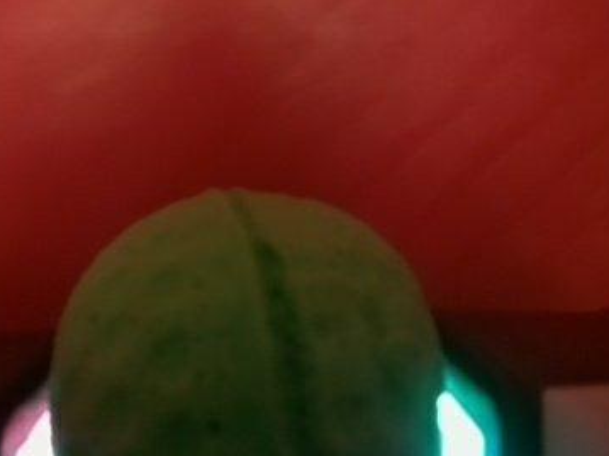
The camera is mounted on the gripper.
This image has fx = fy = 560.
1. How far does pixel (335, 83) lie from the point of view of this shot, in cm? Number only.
8
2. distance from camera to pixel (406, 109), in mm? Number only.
87
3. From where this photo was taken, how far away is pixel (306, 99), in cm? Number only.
8
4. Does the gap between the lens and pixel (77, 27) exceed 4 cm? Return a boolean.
true
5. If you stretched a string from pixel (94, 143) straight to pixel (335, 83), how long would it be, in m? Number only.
0.04
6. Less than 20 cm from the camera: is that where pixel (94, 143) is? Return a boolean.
true
